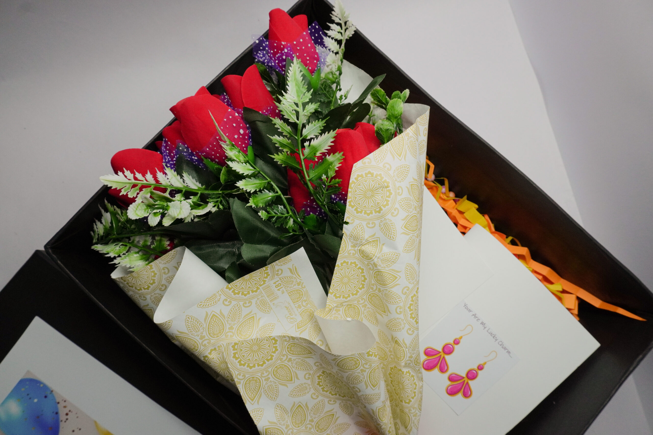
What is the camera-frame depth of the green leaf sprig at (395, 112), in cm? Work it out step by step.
Opposite edges: (397, 98), (395, 126)
Real size across the line of sight ~ 2.5 cm
Apparent size = sqrt((397 - 395)**2 + (126 - 98)**2) = 28 px
Focal length ~ 440 px
Distance = focal length * real size / apparent size = 440 * 2.5 / 28 = 39.3 cm
